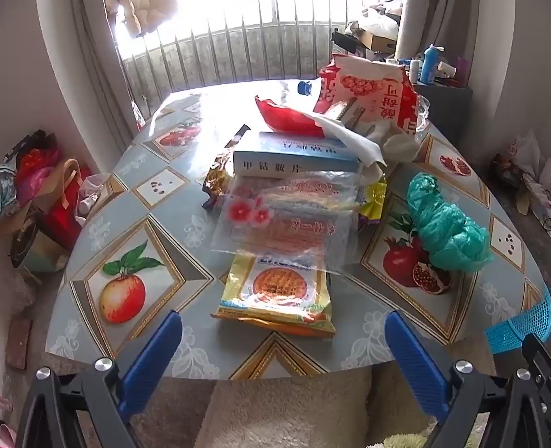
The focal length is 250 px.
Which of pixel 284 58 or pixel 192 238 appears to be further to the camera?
pixel 284 58

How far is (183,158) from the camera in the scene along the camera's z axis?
1.208ft

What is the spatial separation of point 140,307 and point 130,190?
0.658 feet

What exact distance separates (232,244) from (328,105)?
0.964ft

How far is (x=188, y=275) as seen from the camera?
8.96 inches

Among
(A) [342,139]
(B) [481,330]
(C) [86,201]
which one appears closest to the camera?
(B) [481,330]

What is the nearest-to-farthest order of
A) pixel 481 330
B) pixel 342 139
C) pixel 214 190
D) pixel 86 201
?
1. pixel 481 330
2. pixel 342 139
3. pixel 214 190
4. pixel 86 201

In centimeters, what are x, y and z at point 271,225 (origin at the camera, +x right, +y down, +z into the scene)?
(-0.4, 0.2, 22.4)

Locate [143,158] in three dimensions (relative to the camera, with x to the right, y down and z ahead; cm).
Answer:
(-23.0, -11.8, 38.5)

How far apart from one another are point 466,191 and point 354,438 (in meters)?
0.33

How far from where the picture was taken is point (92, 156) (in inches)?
36.92

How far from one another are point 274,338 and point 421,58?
1.48m

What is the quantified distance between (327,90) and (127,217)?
0.37 m

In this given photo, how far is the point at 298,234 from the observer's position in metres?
0.21

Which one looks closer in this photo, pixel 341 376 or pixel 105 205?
pixel 341 376

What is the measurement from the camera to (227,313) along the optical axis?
0.608 ft

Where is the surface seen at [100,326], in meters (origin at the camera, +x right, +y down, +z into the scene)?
(-0.176, 0.097, 0.189)

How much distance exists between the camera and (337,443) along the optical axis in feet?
0.48

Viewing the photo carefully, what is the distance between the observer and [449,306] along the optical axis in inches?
6.99

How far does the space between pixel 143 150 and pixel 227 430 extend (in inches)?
17.89

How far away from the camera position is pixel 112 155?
1139mm

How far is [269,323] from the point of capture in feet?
0.58

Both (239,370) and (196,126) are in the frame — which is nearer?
(239,370)
